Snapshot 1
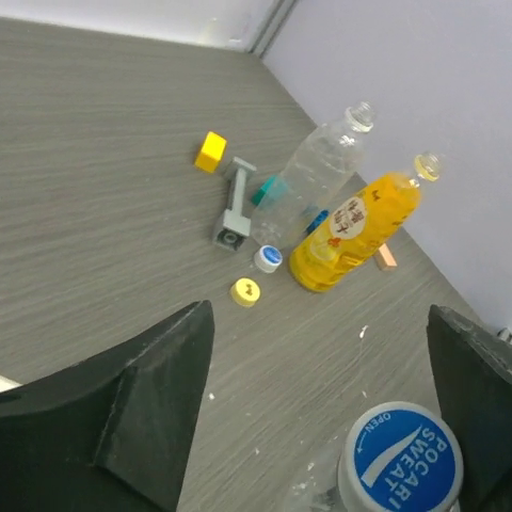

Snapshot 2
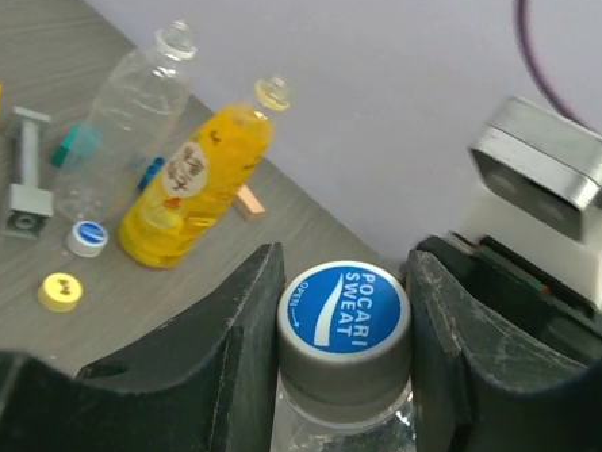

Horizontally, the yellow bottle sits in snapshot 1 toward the right.
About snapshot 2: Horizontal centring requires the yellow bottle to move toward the right.
